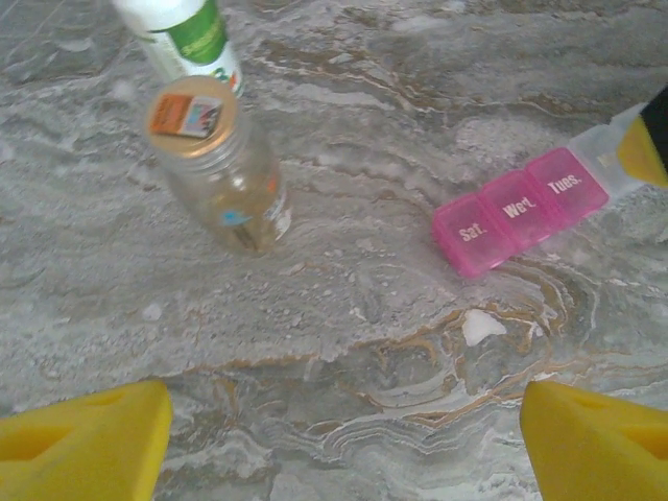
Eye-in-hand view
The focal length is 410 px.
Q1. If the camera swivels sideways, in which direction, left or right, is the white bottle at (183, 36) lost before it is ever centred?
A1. right

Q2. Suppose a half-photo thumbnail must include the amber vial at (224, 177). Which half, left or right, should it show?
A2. left

